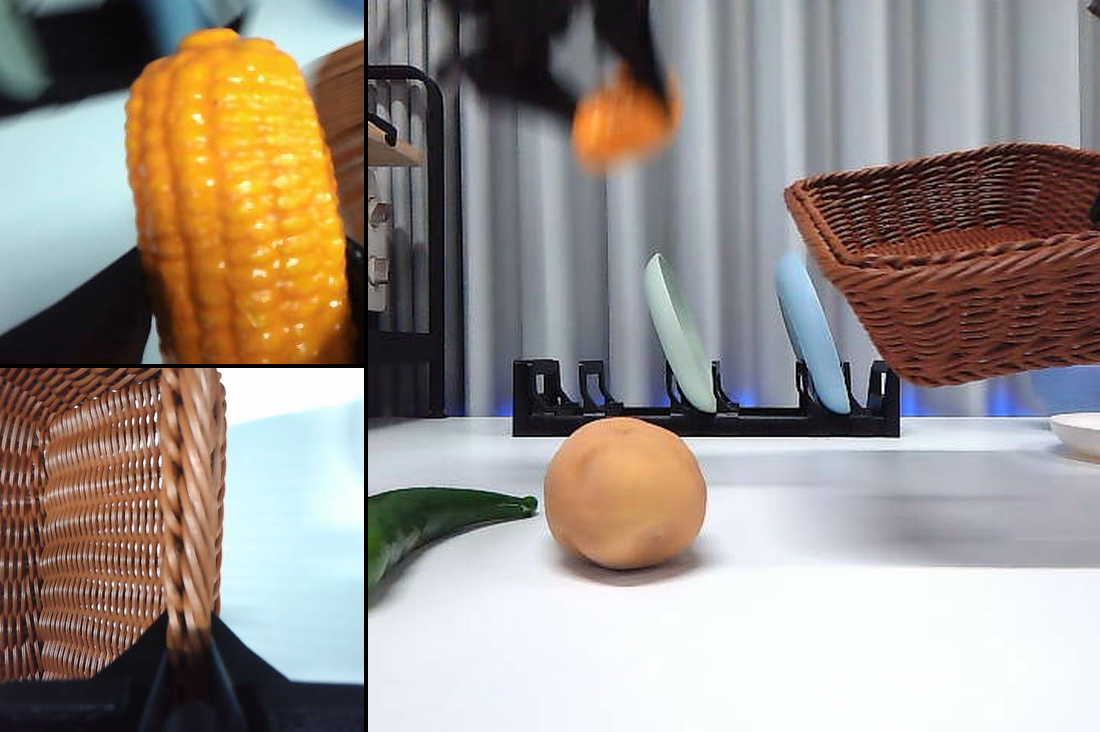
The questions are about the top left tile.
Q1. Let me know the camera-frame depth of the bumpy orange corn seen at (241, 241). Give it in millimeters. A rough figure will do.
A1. 97

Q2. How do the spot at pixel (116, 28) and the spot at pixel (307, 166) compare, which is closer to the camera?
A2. spot at pixel (307, 166)

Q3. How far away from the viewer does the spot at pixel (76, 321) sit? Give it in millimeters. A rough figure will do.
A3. 93

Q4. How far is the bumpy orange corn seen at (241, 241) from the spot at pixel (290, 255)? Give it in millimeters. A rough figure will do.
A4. 10

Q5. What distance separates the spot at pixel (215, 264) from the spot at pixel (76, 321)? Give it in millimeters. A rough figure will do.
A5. 26

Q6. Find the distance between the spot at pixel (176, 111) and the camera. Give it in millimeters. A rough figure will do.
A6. 103

